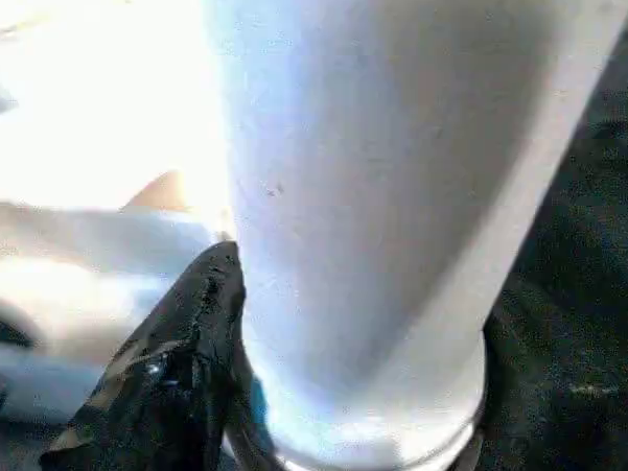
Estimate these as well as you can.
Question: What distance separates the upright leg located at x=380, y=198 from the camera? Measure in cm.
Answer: 4.7 centimeters

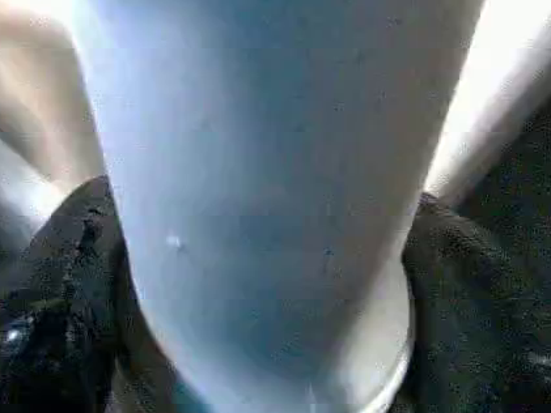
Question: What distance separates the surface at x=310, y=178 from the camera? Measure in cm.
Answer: 5.4 centimeters

